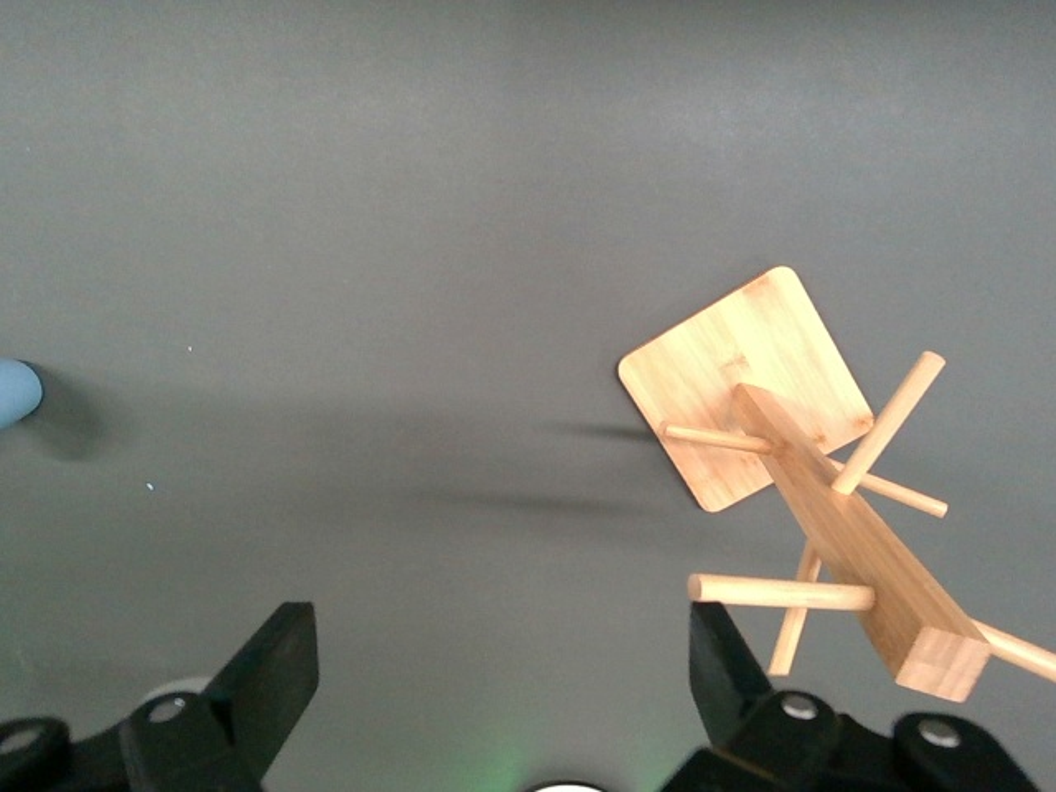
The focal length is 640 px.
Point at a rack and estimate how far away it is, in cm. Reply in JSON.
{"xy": [792, 439], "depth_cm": 39.1}
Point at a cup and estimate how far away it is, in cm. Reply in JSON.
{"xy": [14, 395], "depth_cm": 57.6}
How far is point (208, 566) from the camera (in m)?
0.639
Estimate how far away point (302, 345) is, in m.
0.571
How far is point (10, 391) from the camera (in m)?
0.572
